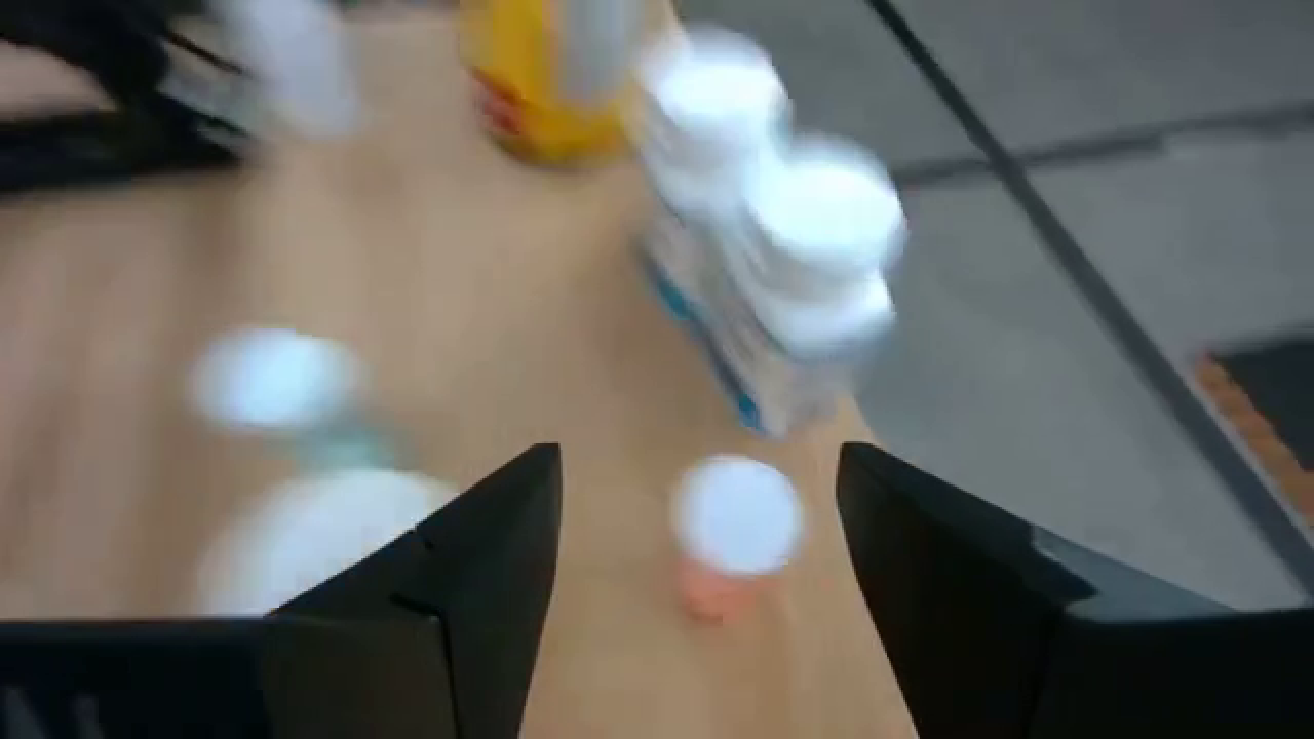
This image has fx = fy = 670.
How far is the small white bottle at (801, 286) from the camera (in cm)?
18.1
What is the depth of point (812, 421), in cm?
22.3
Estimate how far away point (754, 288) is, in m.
0.177
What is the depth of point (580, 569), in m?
0.201
